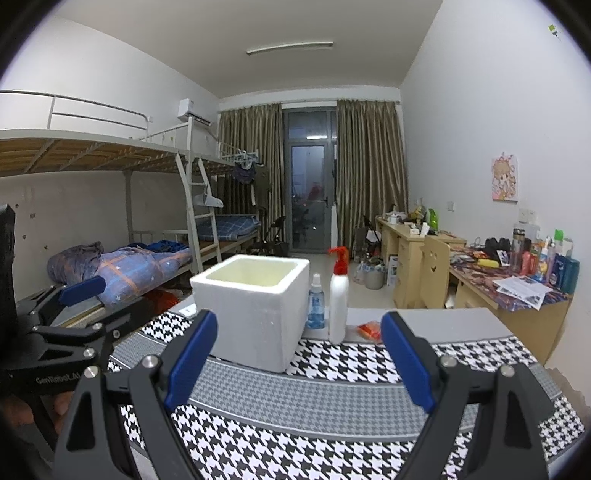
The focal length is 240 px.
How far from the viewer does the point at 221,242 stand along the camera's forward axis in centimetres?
295.0

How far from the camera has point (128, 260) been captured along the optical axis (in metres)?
1.185

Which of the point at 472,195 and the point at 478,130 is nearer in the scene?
the point at 478,130

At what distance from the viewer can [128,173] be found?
206.6 centimetres

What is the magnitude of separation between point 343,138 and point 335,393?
3765 mm

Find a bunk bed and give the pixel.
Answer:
(106,158)

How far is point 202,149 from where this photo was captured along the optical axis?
351.4 centimetres

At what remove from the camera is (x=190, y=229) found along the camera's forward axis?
183.4 centimetres

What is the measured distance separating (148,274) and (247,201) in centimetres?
281.7

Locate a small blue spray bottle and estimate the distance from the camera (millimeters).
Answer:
[316, 303], 486 millimeters

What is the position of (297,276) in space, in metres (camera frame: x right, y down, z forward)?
(0.004, 0.062, 0.391)

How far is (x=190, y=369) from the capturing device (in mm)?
77

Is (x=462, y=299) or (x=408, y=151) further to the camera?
(x=408, y=151)

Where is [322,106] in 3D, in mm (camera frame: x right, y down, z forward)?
(451, -2276, 3506)

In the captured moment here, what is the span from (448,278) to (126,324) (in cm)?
115.7

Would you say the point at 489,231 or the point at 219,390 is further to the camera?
the point at 489,231

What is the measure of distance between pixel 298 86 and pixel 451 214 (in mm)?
3256

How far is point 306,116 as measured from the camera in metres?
3.695

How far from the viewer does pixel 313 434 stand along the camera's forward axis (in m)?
0.222
